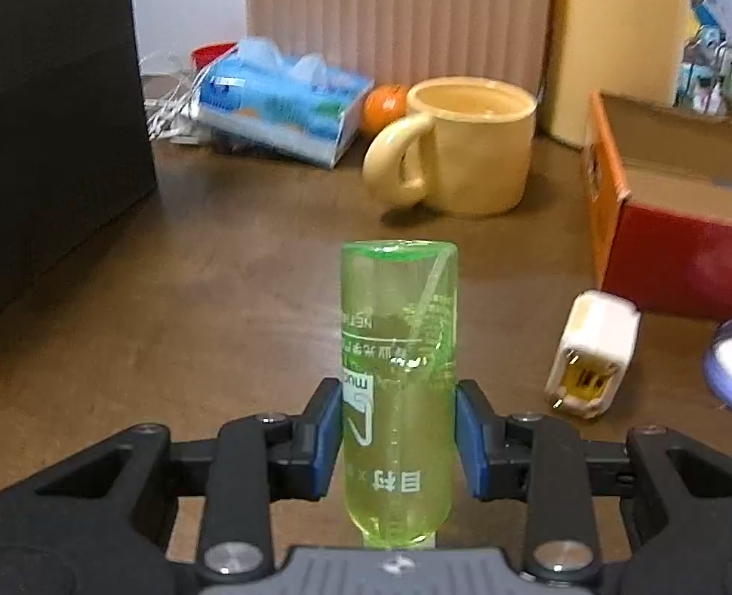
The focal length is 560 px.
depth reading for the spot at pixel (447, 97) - 42.7 centimeters.
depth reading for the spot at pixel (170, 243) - 37.7 centimeters.
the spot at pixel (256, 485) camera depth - 8.2 centimeters.
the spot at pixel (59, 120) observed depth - 32.2 centimeters.
